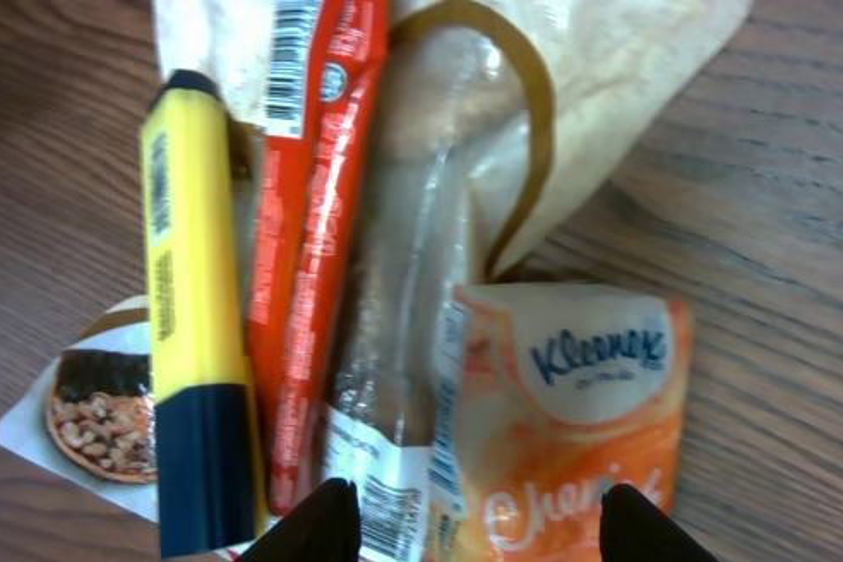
[INFO] gripper tip distance to the long red wrapper seen at (x=358, y=45): 9.3 cm
[INFO] distance from fingertips to the orange Kleenex tissue pack seen at (x=561, y=357): 3.1 cm
